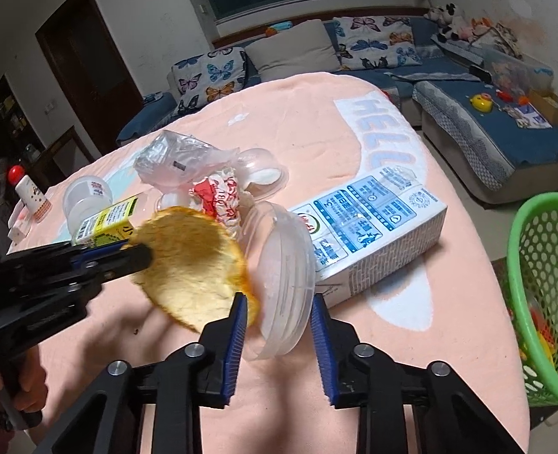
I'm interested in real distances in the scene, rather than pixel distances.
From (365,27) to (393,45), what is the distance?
0.238 m

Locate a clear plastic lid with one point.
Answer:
[284, 283]

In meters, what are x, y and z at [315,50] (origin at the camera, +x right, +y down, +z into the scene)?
(0.260, -1.273, 1.546)

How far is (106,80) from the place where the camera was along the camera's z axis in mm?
1873

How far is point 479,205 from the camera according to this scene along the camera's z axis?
925 mm

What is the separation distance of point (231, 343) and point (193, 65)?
210.0 centimetres

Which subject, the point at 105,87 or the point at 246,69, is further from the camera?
the point at 105,87

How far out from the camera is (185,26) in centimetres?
156.9

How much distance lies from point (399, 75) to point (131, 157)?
154.9 centimetres

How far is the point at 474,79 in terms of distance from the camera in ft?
3.369

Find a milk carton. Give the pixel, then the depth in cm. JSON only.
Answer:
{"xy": [372, 228], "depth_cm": 15.1}

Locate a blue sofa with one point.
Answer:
[507, 131]

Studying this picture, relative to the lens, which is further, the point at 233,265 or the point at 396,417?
the point at 233,265

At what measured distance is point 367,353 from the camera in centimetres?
7.3

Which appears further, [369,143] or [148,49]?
[148,49]

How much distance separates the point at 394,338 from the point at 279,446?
9.7 cm

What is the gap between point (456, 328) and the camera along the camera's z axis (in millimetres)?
130

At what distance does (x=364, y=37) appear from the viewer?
56.37 inches

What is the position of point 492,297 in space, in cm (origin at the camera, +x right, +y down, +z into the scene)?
(15.0, 4.8, 13.2)

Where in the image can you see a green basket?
(557, 296)

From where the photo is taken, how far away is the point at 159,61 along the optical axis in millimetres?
1759
